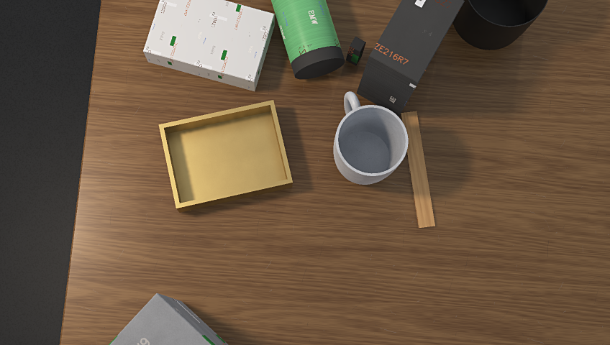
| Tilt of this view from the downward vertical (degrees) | 11 |
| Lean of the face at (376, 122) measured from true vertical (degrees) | 4 |
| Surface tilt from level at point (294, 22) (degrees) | 31 |
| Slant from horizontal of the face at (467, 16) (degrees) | 89 |
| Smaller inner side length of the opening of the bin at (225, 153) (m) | 0.089 |
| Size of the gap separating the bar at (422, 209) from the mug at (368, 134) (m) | 0.019 |
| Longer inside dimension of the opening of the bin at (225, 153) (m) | 0.123 |
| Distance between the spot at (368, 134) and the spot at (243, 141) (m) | 0.147 |
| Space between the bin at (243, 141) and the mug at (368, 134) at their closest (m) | 0.052 |
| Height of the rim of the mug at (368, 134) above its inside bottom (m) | 0.087 |
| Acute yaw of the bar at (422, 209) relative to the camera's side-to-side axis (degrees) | 82 |
